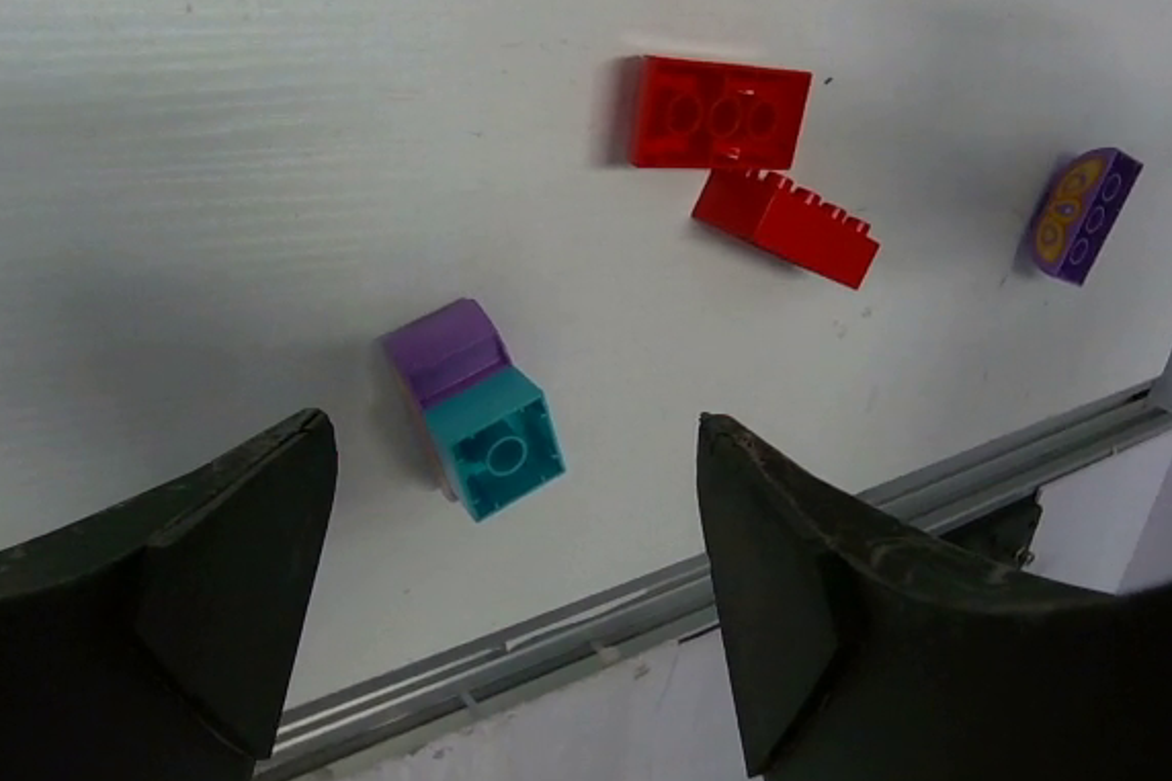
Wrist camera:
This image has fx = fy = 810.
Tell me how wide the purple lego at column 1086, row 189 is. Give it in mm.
About 37 millimeters, judging by the image.
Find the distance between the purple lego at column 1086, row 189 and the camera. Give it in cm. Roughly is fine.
37 centimeters from the camera.
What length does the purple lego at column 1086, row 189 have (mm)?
Roughly 62 millimeters.
